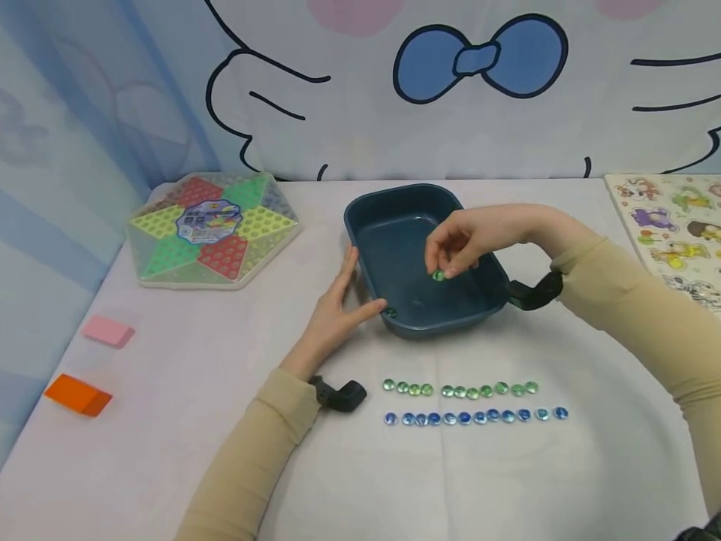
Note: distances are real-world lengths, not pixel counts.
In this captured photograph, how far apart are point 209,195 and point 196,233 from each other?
95mm

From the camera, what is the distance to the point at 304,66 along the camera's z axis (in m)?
0.483

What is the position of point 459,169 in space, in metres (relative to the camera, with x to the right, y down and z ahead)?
(0.167, -0.187, 0.621)

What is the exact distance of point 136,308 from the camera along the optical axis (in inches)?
19.64

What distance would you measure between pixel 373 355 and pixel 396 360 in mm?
30

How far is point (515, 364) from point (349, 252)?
0.833ft

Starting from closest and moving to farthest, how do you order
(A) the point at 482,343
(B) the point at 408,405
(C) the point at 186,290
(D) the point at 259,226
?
1. (B) the point at 408,405
2. (A) the point at 482,343
3. (C) the point at 186,290
4. (D) the point at 259,226

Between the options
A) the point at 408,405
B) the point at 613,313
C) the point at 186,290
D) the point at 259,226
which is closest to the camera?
the point at 613,313

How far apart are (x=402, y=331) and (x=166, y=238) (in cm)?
39.6

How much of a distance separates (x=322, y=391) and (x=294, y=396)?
0.038 meters

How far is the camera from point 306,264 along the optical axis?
1.784 ft

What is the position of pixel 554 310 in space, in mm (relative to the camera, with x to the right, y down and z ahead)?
(251, 57, 478)

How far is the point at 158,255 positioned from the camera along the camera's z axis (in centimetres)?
54.3

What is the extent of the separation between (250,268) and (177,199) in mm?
216

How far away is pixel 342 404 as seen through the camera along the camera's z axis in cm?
38.9

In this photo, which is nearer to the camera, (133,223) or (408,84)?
(408,84)

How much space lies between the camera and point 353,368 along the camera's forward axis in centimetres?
44.3

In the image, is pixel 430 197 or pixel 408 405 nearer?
pixel 408 405

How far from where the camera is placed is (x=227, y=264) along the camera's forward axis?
0.531 m

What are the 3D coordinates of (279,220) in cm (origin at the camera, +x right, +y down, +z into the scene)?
(-13.0, -8.8, 57.8)

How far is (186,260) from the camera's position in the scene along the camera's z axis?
1.760 feet

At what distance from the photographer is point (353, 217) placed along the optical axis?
20.27 inches
